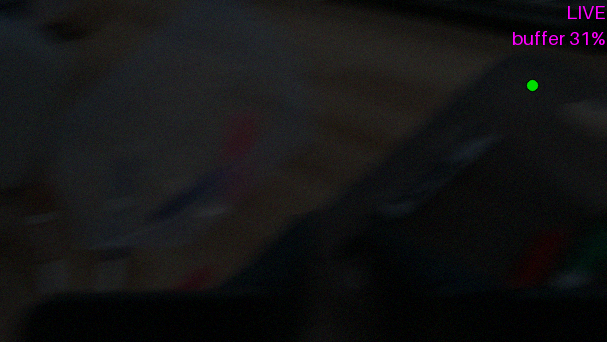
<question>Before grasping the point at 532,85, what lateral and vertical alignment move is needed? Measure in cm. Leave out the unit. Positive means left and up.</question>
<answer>-11.9, +4.0</answer>
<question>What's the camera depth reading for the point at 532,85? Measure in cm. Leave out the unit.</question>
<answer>17.6</answer>
